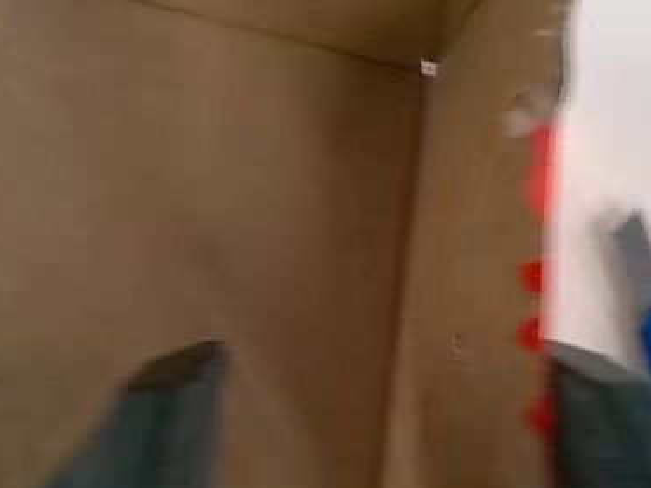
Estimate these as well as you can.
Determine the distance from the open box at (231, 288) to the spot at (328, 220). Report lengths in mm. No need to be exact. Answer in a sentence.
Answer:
My estimate is 26 mm.
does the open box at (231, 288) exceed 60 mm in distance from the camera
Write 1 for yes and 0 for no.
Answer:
1
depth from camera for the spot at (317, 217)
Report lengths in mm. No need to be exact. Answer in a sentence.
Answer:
The spot at (317, 217) sits about 148 mm away.
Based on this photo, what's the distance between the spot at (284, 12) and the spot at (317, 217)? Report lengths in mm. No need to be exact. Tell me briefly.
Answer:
About 44 mm.
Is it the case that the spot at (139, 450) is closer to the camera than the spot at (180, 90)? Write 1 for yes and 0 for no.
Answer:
1
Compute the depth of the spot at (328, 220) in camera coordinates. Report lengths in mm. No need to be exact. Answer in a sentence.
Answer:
The spot at (328, 220) sits about 148 mm away.
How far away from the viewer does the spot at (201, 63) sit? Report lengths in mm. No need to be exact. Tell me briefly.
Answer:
About 150 mm.
